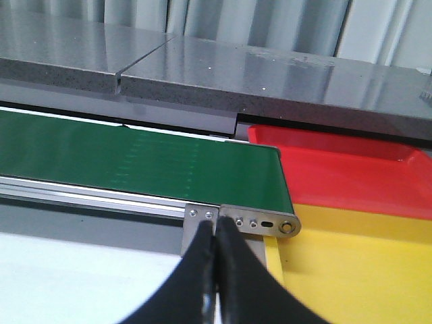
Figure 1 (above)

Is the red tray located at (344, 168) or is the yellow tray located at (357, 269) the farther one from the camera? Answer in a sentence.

Comparing the red tray located at (344, 168) with the yellow tray located at (357, 269), the object at greater depth is the red tray.

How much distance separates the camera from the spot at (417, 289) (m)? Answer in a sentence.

In camera coordinates, the spot at (417, 289) has a depth of 0.347m.

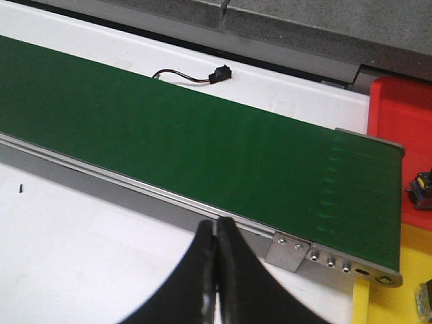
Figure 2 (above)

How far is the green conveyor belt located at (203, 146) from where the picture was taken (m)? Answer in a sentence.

Relative to the camera, the green conveyor belt located at (203, 146) sits at a depth of 0.367m.

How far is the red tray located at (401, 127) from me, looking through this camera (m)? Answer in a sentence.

From where the picture was taken, the red tray located at (401, 127) is about 0.489m away.

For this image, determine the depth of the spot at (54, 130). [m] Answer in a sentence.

Relative to the camera, the spot at (54, 130) sits at a depth of 0.373m.

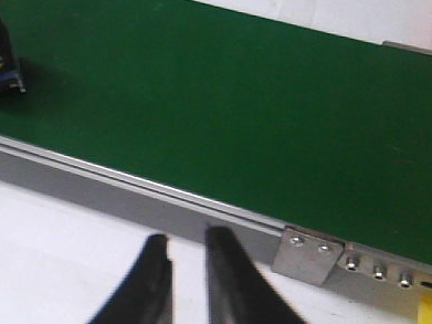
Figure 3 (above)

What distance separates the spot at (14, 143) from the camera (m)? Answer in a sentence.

The distance between the lens and the spot at (14, 143) is 0.325m.

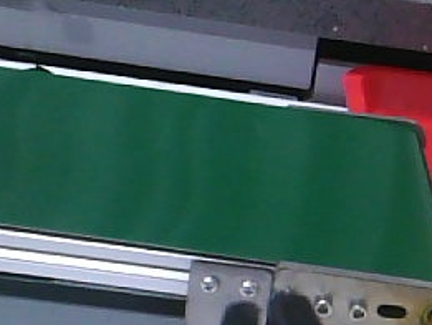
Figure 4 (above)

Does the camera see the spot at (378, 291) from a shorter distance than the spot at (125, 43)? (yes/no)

Yes

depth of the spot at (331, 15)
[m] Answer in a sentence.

In this image, the depth of the spot at (331, 15) is roughly 0.590m.

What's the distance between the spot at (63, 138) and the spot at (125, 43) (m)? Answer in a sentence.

Taking depth into account, the spot at (63, 138) and the spot at (125, 43) are 0.255m apart.

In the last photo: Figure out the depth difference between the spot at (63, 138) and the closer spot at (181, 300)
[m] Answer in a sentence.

The spot at (63, 138) is more remote from the camera than the spot at (181, 300) by 0.052m.

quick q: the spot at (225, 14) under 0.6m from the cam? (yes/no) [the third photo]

Yes

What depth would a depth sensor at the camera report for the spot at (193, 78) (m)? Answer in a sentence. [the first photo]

The range from the camera to the spot at (193, 78) is 0.640m.

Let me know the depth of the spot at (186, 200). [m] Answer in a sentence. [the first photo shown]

The estimated depth of the spot at (186, 200) from the camera is 0.325m.

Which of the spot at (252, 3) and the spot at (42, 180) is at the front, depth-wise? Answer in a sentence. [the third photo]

Between the spot at (252, 3) and the spot at (42, 180), the lens is nearest to the spot at (42, 180).

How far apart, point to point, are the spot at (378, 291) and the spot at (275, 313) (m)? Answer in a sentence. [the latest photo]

The real-world distance between the spot at (378, 291) and the spot at (275, 313) is approximately 0.221m.

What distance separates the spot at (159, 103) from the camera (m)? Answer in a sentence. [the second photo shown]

From the lens, the spot at (159, 103) is about 0.406m away.

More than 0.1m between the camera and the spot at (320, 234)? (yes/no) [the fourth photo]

Yes

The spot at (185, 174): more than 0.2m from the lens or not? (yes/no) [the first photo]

Yes

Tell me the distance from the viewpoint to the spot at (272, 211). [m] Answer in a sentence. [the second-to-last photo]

The distance from the camera to the spot at (272, 211) comes out to 0.309m.

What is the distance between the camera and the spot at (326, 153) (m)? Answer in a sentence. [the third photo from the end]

The camera is separated from the spot at (326, 153) by 0.367m.

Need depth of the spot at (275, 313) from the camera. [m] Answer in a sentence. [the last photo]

The camera sees the spot at (275, 313) at a depth of 0.108m.

